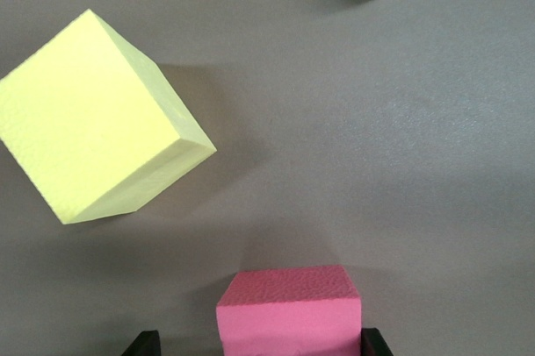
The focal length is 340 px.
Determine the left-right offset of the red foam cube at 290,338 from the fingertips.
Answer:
1.3 centimetres to the right
